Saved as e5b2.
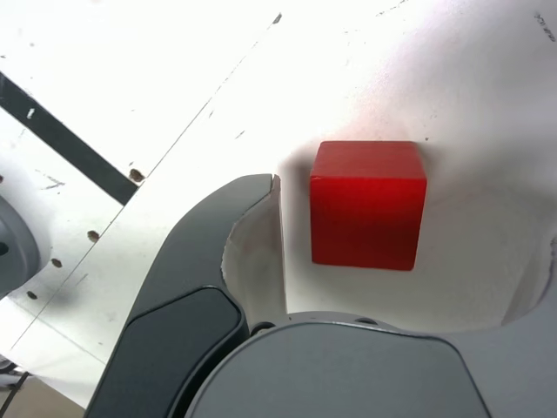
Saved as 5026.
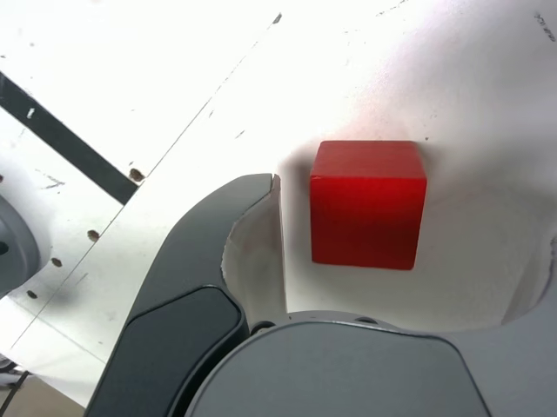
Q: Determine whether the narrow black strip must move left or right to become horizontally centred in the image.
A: Right
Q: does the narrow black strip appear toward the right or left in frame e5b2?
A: Left
